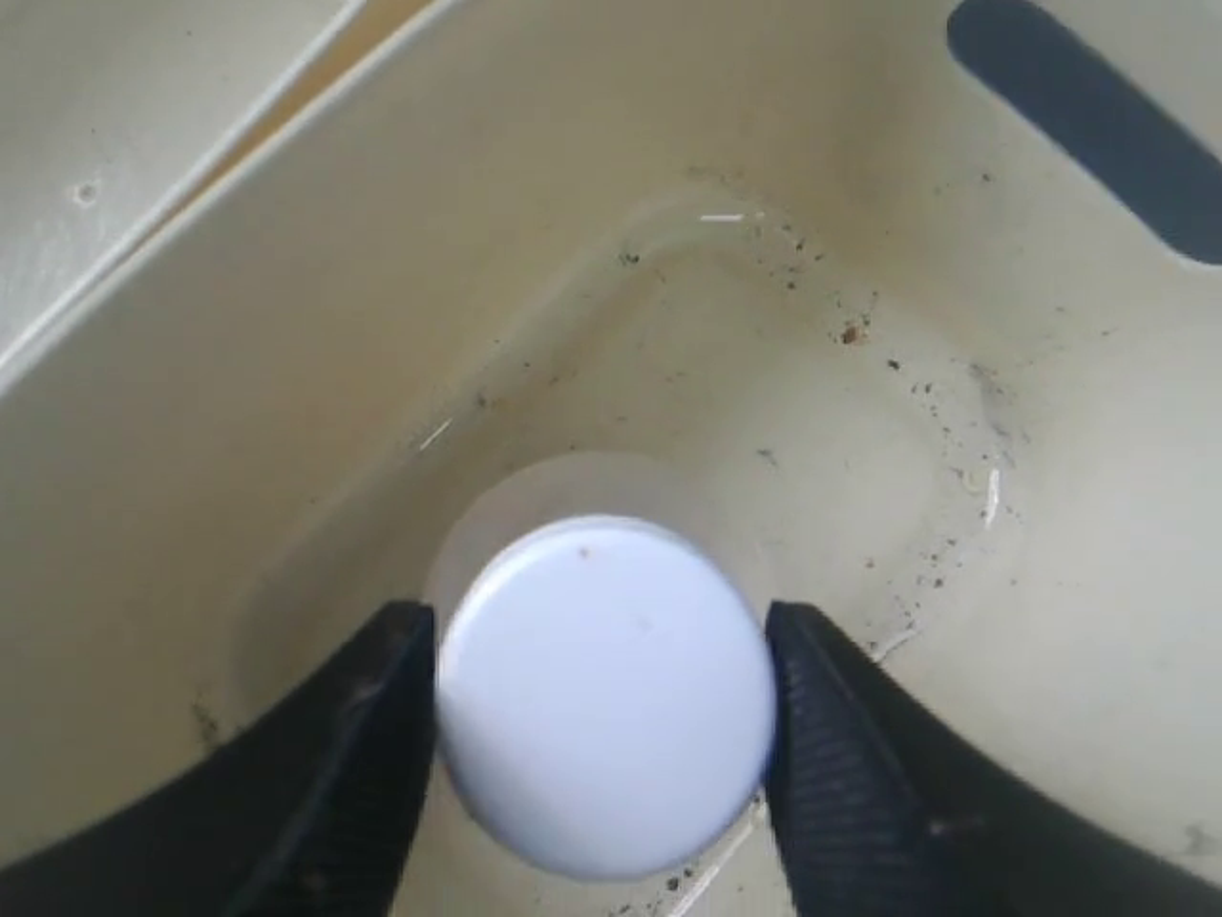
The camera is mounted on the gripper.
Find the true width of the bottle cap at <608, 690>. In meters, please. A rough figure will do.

0.04

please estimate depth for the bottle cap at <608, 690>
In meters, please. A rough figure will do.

0.10

